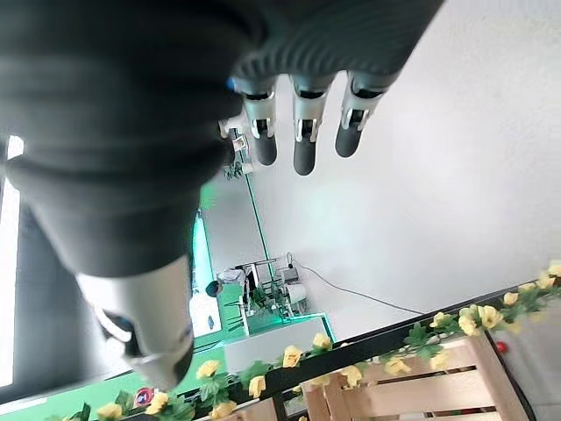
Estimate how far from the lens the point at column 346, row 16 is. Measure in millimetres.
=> Roughly 66 mm from the viewpoint.
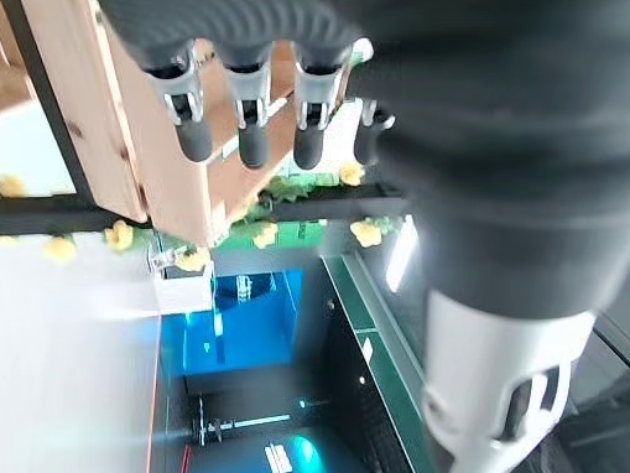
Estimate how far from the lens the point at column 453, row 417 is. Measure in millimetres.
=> Roughly 86 mm from the viewpoint.
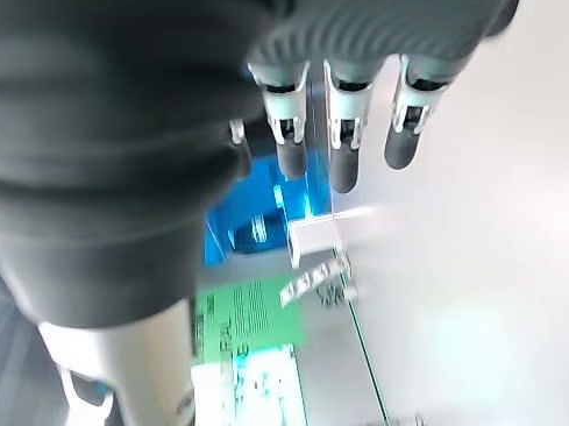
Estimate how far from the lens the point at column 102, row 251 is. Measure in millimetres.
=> Roughly 63 mm from the viewpoint.
